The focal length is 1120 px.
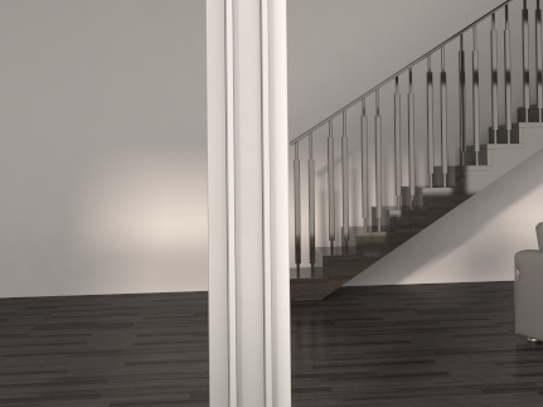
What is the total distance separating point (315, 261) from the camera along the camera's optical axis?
9.58 metres

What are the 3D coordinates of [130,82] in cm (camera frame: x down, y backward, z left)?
(-105, -988, 121)

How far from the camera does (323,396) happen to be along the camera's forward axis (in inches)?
205

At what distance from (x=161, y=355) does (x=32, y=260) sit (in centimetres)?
365

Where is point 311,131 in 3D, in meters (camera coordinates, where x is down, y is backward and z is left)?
(-0.58, -8.98, -0.32)

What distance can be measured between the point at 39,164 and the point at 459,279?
3818 millimetres

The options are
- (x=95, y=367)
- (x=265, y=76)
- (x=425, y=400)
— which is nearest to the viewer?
(x=265, y=76)

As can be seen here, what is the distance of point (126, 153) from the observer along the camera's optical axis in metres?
9.89

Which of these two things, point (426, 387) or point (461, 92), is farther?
point (461, 92)

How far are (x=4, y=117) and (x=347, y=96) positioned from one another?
294 centimetres

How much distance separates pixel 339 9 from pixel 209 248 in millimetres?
6970

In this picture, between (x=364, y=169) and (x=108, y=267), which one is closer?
(x=364, y=169)

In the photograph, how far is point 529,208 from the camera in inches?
399

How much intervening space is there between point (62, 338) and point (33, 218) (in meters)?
2.71

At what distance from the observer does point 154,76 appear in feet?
32.4

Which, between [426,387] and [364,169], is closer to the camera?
[426,387]

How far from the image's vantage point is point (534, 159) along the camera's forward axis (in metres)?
10.1

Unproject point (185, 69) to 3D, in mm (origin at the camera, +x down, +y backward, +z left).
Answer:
(-1173, -9903, 744)

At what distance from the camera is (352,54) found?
32.8ft

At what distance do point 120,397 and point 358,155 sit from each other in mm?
5053

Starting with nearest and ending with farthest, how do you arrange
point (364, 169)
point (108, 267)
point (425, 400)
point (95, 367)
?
1. point (425, 400)
2. point (95, 367)
3. point (364, 169)
4. point (108, 267)

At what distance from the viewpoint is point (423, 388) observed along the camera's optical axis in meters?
5.29

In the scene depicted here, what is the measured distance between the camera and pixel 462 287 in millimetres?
9627
